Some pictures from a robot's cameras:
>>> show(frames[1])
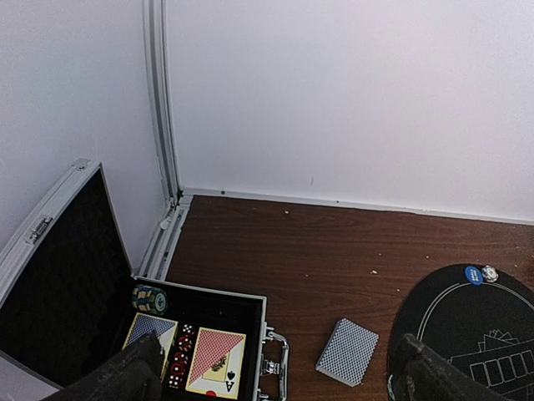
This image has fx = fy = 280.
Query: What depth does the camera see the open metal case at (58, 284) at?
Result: ~216 mm.
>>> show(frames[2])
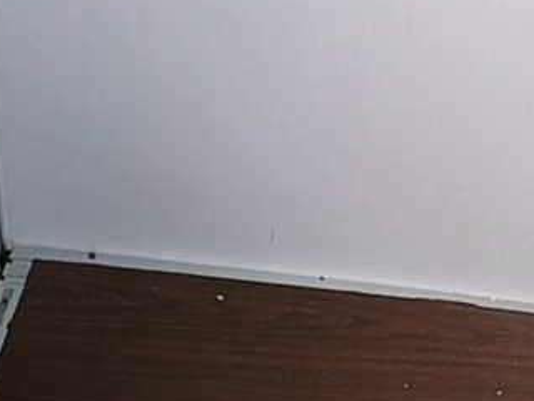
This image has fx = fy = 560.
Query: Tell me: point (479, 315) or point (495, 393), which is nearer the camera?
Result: Point (495, 393).
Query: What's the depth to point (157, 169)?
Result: ~559 mm.
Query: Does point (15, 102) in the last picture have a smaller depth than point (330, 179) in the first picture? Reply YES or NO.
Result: YES.
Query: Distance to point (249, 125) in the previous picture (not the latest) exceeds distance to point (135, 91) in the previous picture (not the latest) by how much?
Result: ~125 mm.
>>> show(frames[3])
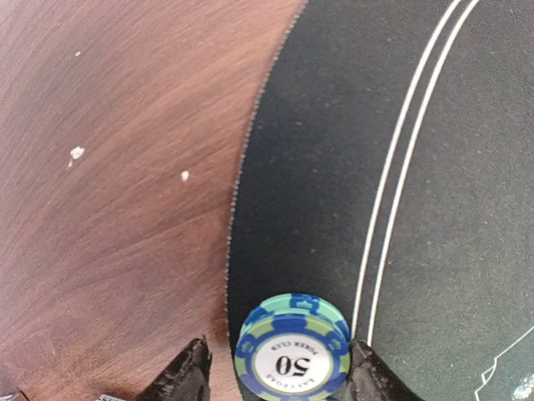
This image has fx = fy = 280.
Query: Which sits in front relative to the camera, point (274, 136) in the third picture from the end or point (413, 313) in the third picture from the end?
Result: Point (413, 313) in the third picture from the end.
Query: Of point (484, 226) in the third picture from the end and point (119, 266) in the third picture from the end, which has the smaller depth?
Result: Point (119, 266) in the third picture from the end.
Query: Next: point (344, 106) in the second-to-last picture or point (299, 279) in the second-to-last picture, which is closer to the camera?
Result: Point (344, 106) in the second-to-last picture.
